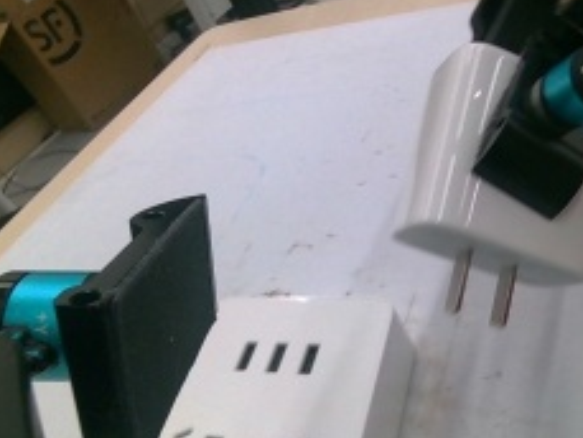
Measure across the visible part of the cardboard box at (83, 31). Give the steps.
Actual span ≈ 53.0 cm
Edge pixels: (14, 71), (125, 8)
Apparent span = √((125 − 14)² + (71 − 8)²) = 128 px
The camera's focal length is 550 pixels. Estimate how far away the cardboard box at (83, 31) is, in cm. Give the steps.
Distance from the camera = focal length × actual span ÷ apparent span = 550 × 53.0 ÷ 128 = 227.7 cm
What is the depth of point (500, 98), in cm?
13.2
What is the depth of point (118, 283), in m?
0.074
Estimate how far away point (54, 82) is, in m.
2.232
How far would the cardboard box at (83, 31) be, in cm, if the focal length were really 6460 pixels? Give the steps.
Distance from the camera = focal length × actual span ÷ apparent span = 6460 × 53.0 ÷ 128 = 2674.8 cm
